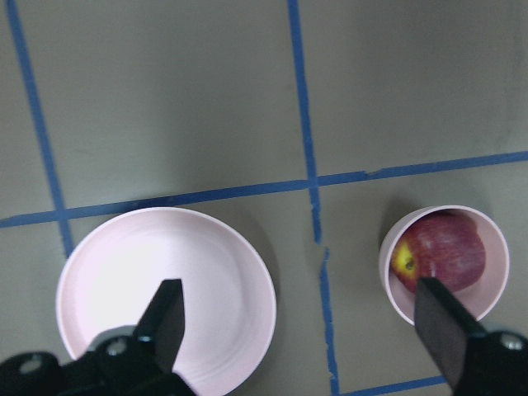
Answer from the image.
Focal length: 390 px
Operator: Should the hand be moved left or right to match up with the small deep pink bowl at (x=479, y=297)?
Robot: Right.
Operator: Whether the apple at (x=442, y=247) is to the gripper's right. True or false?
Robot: True.
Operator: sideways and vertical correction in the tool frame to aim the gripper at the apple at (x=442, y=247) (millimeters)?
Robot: Right 137mm and down 44mm.
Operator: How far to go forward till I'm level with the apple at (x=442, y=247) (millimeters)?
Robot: Around 180mm.
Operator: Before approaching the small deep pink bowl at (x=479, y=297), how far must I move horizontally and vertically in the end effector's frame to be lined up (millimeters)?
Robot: Right 188mm and down 103mm.
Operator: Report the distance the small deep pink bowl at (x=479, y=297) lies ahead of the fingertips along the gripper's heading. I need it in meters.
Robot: Around 0.204m.
